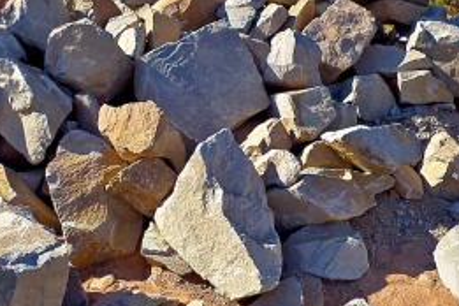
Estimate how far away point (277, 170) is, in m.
4.531
